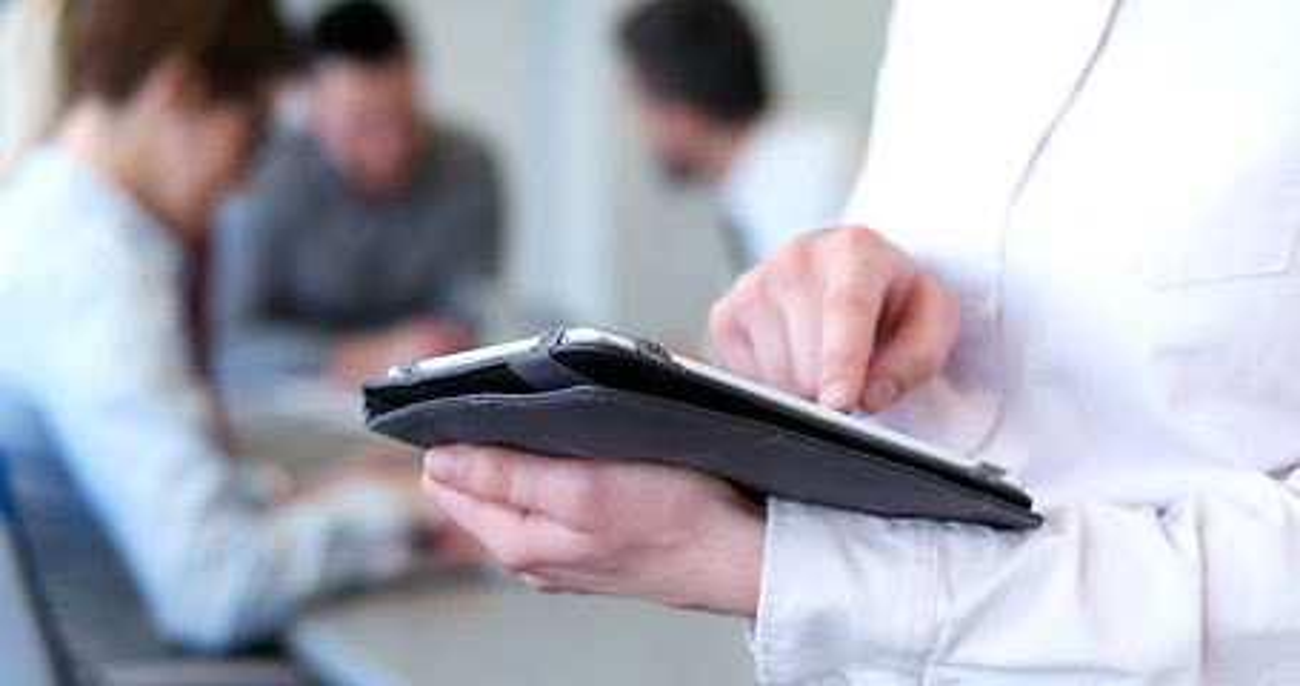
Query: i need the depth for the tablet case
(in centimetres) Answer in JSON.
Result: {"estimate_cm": 68.4}
